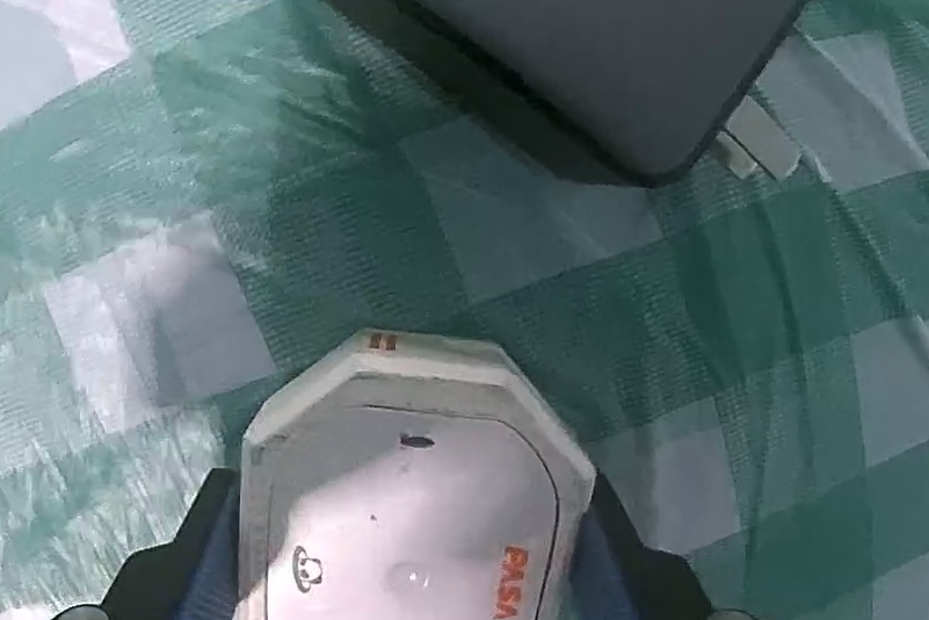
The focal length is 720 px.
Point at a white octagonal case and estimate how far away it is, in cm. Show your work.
Pixel: (416, 546)
Opposite edges: (237, 511), (577, 552)
Apparent size = √((577 - 237)² + (552 - 511)²) = 342 px
Real size ≈ 5.3 cm
Depth = focal length · real size / apparent size = 720 · 5.3 / 342 = 11.2 cm
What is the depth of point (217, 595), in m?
0.097
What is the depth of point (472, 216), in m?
0.115
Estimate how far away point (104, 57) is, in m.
0.111
